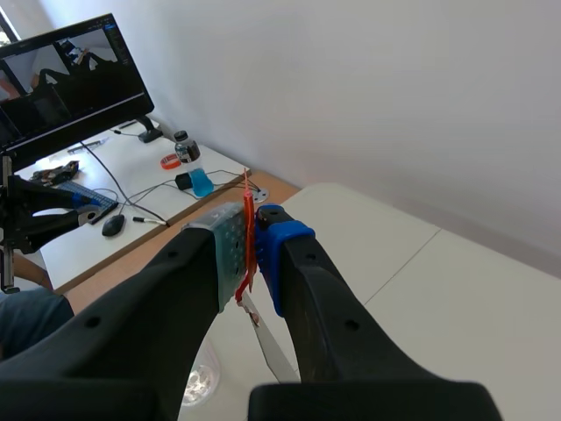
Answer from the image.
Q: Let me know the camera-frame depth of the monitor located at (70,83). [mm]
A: Somewhere near 1237 millimetres.
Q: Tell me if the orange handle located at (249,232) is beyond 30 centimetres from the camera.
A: No
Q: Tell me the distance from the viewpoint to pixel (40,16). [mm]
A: 2487 millimetres, roughly.
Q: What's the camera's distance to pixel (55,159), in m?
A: It's about 1.671 metres away.
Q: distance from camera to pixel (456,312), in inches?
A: 17.2 inches, roughly.
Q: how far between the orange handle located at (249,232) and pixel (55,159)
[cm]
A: Best guess: 192.5 centimetres.
